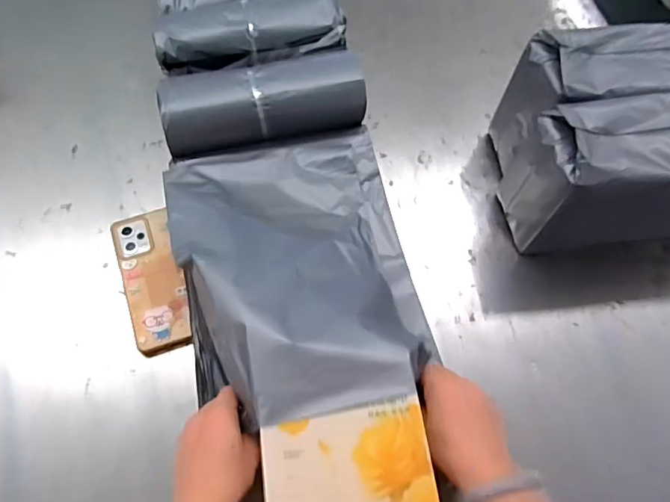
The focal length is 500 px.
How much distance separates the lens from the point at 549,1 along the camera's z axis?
0.747 meters

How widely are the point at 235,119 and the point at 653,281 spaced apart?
48.8 centimetres

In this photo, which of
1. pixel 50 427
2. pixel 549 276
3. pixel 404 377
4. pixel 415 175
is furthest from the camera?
pixel 415 175

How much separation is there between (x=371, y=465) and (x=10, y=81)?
71.1cm

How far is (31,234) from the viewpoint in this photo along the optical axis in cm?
55.8

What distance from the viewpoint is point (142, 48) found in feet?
2.324

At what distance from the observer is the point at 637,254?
573 millimetres

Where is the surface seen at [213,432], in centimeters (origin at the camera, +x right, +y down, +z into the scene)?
(-9.9, 14.7, 38.8)

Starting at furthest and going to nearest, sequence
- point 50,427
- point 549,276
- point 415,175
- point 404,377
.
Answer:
point 415,175, point 549,276, point 50,427, point 404,377

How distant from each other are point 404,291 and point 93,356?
0.331 metres

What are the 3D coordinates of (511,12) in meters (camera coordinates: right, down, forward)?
(0.238, -0.323, 0.734)

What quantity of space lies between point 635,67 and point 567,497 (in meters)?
0.408

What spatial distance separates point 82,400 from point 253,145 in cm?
34.4

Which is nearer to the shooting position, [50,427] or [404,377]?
[404,377]

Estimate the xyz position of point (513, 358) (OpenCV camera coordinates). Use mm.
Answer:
(177, 109, 510)

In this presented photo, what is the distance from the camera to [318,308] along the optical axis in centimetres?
43.2

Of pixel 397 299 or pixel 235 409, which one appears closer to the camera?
pixel 235 409

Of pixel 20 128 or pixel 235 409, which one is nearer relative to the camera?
pixel 235 409

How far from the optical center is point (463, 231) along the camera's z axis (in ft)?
1.921

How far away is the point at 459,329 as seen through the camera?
524 millimetres

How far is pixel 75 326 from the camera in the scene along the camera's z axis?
50.5 cm

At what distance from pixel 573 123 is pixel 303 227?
264 mm

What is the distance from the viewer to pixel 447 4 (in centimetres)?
75.7
